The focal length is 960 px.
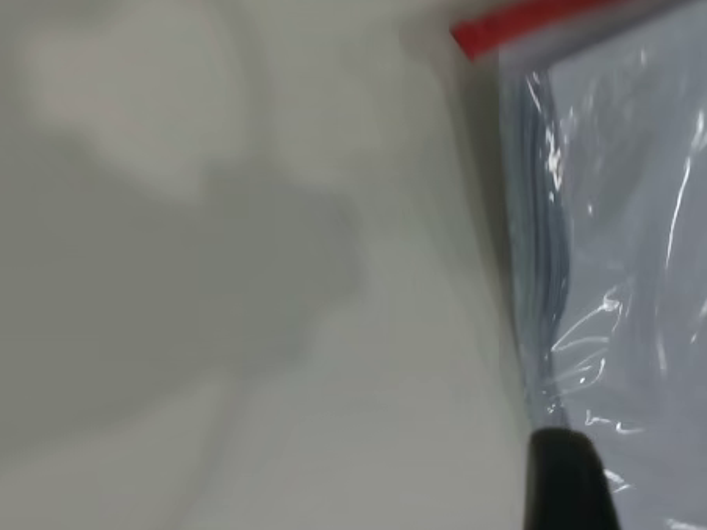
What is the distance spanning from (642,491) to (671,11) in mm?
168

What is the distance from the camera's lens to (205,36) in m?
0.26

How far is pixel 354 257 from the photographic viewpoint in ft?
0.94

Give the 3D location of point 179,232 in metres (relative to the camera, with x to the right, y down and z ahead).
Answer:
(-0.048, -0.009, 0.268)

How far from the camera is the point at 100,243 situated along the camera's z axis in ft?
0.86

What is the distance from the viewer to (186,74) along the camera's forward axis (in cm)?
26.2

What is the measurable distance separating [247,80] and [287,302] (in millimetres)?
64

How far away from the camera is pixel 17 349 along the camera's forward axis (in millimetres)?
258

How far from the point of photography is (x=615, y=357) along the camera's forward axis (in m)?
0.33

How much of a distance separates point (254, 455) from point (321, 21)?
12.8cm

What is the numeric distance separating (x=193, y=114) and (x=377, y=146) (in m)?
0.06

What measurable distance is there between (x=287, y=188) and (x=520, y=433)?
118 millimetres

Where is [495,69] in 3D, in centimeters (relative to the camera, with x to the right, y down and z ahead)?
(4.3, -5.9, 29.0)

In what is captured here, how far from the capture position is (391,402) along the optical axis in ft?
0.99

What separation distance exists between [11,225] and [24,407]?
49 millimetres

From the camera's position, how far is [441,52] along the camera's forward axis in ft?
0.94

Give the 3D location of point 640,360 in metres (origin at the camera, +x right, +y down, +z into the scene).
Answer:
(0.100, 0.033, 0.330)

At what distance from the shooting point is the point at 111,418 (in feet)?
0.89
